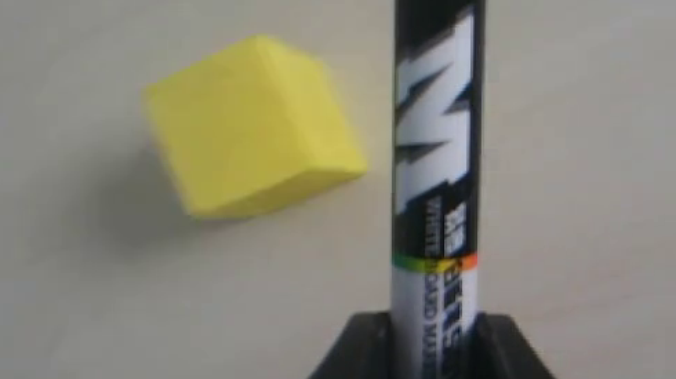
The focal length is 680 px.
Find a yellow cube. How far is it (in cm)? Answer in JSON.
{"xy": [254, 132], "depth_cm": 27.5}
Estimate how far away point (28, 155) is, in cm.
37.3
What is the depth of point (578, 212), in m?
0.299
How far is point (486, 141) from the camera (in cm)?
31.0
